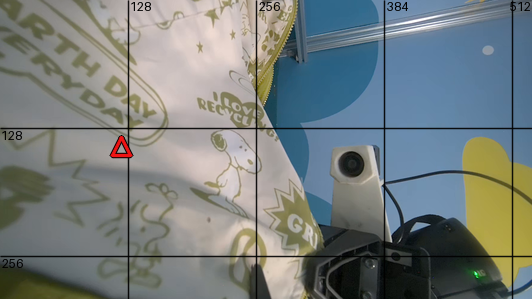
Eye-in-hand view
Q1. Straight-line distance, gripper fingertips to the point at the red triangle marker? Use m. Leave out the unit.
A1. 0.077

